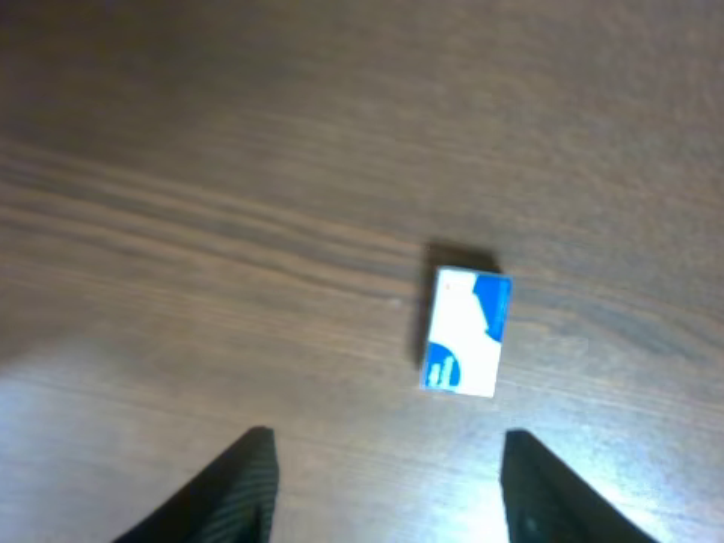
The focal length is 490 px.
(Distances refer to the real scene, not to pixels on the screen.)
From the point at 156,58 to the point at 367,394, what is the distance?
6.93 inches

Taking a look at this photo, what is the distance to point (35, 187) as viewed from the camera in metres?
0.23

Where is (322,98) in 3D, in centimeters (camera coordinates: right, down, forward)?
(-1.7, -7.5, 21.5)

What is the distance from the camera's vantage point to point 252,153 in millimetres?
219

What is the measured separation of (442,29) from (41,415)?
0.830 feet

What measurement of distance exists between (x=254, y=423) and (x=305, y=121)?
0.14 metres

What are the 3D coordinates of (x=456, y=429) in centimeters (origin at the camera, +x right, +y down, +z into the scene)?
(4.3, 7.2, 22.1)

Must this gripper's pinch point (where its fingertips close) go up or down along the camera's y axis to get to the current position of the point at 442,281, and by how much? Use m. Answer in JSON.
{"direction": "up", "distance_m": 0.031}

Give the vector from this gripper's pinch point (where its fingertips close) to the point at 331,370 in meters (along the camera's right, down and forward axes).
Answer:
(-0.019, 0.010, 0.129)

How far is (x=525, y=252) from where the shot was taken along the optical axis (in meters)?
0.21

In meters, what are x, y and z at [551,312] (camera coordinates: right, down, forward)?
(0.085, 0.019, 0.214)

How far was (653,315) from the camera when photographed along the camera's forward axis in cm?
21.1

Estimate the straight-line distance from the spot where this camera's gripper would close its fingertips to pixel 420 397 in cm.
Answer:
13.0

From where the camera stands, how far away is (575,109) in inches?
8.14

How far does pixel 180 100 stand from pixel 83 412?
0.491 feet

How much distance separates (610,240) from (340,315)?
0.409 feet

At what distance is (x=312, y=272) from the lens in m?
0.22

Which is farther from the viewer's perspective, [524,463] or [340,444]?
[340,444]

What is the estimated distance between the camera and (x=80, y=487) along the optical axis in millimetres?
236

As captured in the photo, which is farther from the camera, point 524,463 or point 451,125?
point 451,125

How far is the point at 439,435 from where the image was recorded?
0.22 meters

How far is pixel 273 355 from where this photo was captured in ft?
0.74

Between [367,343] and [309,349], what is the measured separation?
0.086 ft

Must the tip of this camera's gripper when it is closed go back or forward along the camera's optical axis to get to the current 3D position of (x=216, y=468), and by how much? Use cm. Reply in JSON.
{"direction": "back", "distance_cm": 1.9}
